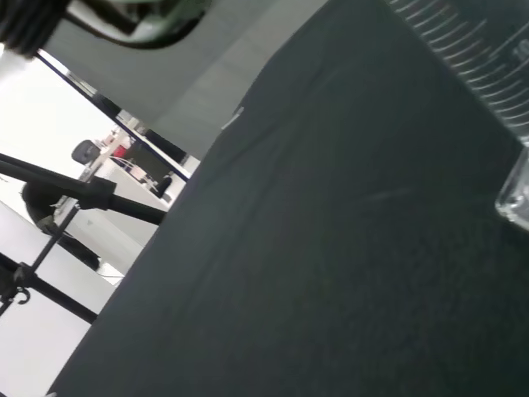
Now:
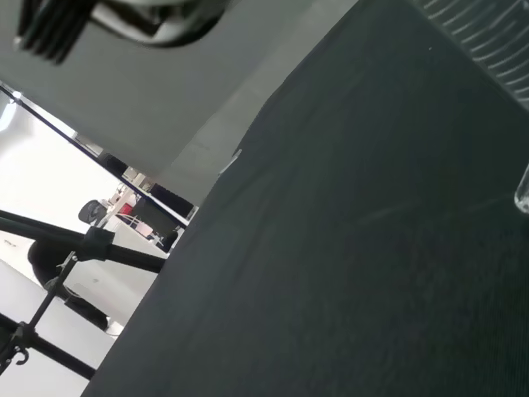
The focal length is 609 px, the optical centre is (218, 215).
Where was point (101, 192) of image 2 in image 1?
[95, 133]
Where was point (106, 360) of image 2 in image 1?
[107, 306]
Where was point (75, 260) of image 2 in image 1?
[78, 208]
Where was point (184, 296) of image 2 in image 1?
[185, 253]
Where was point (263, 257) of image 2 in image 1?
[265, 224]
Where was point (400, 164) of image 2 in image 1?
[400, 151]
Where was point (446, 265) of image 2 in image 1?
[435, 255]
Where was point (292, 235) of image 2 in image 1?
[294, 206]
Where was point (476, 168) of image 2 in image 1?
[469, 167]
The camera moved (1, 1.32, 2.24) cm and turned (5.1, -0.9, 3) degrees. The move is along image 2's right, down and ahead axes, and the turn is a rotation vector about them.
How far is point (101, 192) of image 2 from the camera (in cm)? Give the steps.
Match in image 1: (95, 133)
Lens distortion: small
Corrected for the turn = (95, 133) rotated by (-5.1, 0.9, -3) degrees = (103, 194)
Disparity in x = 103 - 101 = 2 px, too small to triangulate
Depth by eye ≈ 661.2 cm
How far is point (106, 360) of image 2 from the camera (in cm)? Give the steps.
Match in image 1: (107, 306)
Lens distortion: small
Corrected for the turn = (107, 306) rotated by (-5.1, 0.9, -3) degrees = (121, 368)
Disparity in x = 121 - 106 = 15 px
Pixels from centre = 121 - 218 = -97 px
Depth = (focal length * move right - pixels from centre * move ahead) / disparity = (609 * 1 - (-97) * 2.24) / 15 = (609 - (-217.28)) / 15 = 826.28 / 15 = 55.1 cm
